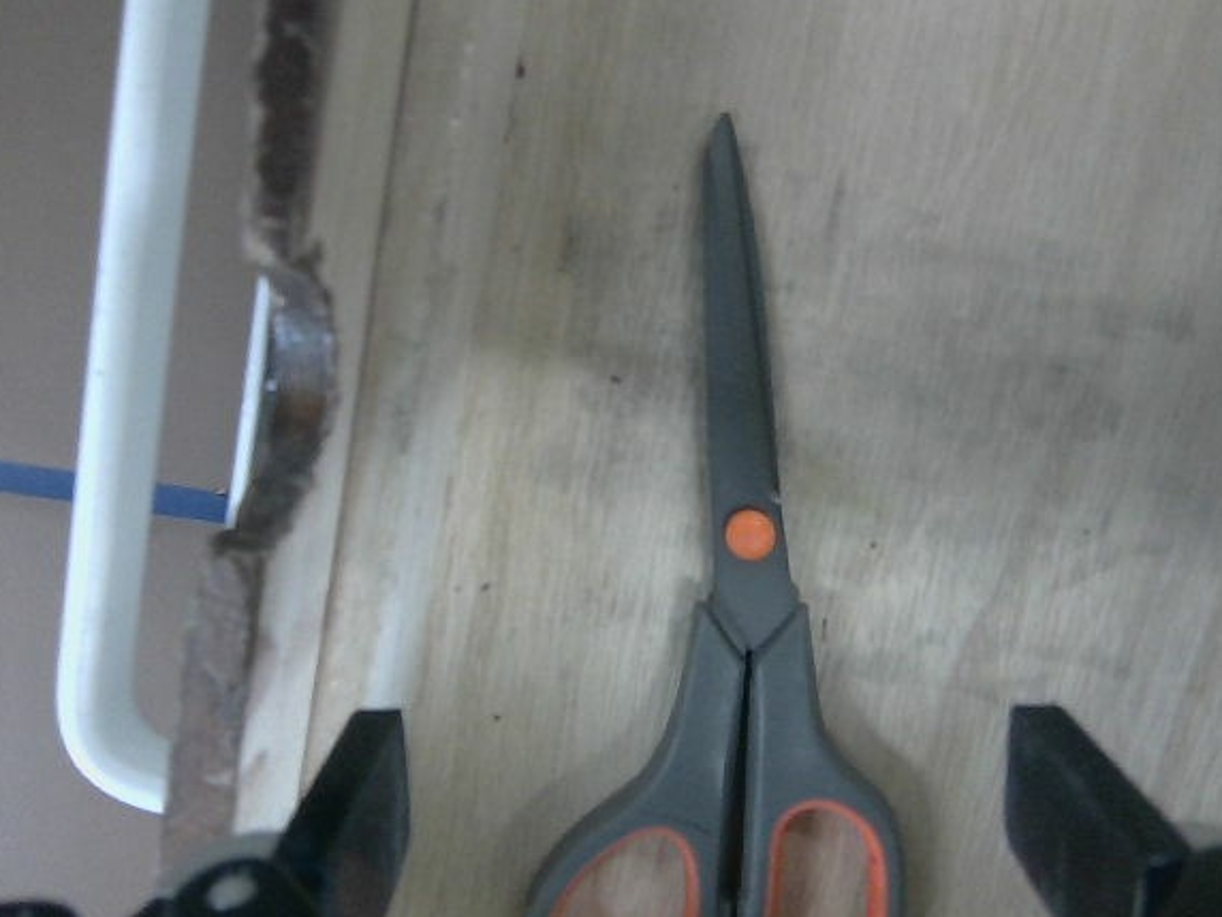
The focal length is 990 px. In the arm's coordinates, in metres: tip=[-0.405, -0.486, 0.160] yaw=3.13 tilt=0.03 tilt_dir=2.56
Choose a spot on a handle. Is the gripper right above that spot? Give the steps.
Handle: pixel (116, 747)
Going straight down, the gripper lands at: (684, 726)
Gap right in the picture ≈ -0.101 m
Gap up in the picture ≈ 0.004 m
Picture right, in the arm's axes = (cos(yaw), sin(yaw)) = (cos(3.13), sin(3.13)) = (-1.000, 0.012)
Picture up, in the arm's axes = (-sin(yaw), cos(yaw)) = (-0.012, -1.000)
Move = gap right × picture right + gap up × picture up = -0.101 × (-1.000, 0.012) + 0.004 × (-0.012, -1.000) = (0.101, -0.005) m
Target = tip + move = (-0.405, -0.486) + (0.101, -0.005) = (-0.304, -0.491) m
Distance to move = √(0.101² + (-0.005)²) = 0.101 m
Lined up (within 0.02 m)? 0.101 ≥ 0.02, so no
